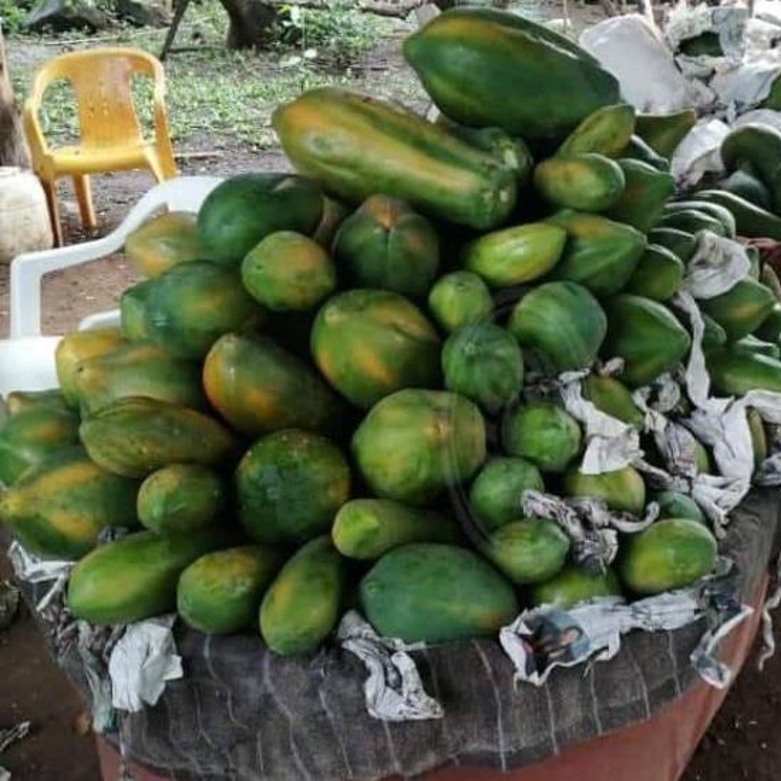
### Planning a pinch grasp on the green papaya near (x=391, y=158): how wide is it?
0.14 metres.

### How long does the green papaya near (x=391, y=158) measure from end to end?
0.35 metres.

